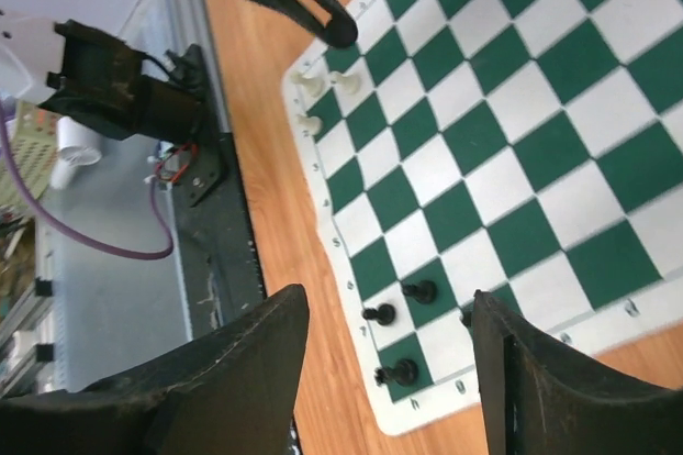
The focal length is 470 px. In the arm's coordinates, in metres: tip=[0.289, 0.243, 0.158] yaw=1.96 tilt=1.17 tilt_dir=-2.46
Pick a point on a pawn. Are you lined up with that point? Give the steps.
Pawn: at (381, 314)
Going straight down, the gripper lands at: (544, 314)
Offset right in the image ≈ -0.113 m
Offset up in the image ≈ 0.003 m
Image right, in the arm's axes = (cos(yaw), sin(yaw)) = (cos(1.96), sin(1.96)) = (-0.379, 0.925)
Image up, in the arm's axes = (-sin(yaw), cos(yaw)) = (-0.925, -0.379)
Move = offset right × image right + offset up × image up = -0.113 × (-0.379, 0.925) + 0.003 × (-0.925, -0.379) = (0.040, -0.106) m
New position = tip + move = (0.289, 0.243) + (0.040, -0.106) = (0.329, 0.137) m
Length of the move = √(0.040² + (-0.106)²) = 0.113 m
Lined up (within 0.02 m)? 0.113 ≥ 0.02, so no
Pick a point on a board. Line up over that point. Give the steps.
Board: at (516, 178)
Going straight down, the gripper lands at: (544, 314)
Offset right in the image ≈ -0.011 m
Offset up in the image ≈ 0.081 m
Image right, in the arm's axes = (cos(yaw), sin(yaw)) = (cos(1.96), sin(1.96)) = (-0.379, 0.925)
Image up, in the arm's axes = (-sin(yaw), cos(yaw)) = (-0.925, -0.379)
Move = offset right × image right + offset up × image up = -0.011 × (-0.379, 0.925) + 0.081 × (-0.925, -0.379) = (-0.071, -0.041) m
New position = tip + move = (0.289, 0.243) + (-0.071, -0.041) = (0.218, 0.202) m
Length of the move = √((-0.071)² + (-0.041)²) = 0.082 m
Lined up before the move (within 0.02 m)? 0.082 ≥ 0.02, so no
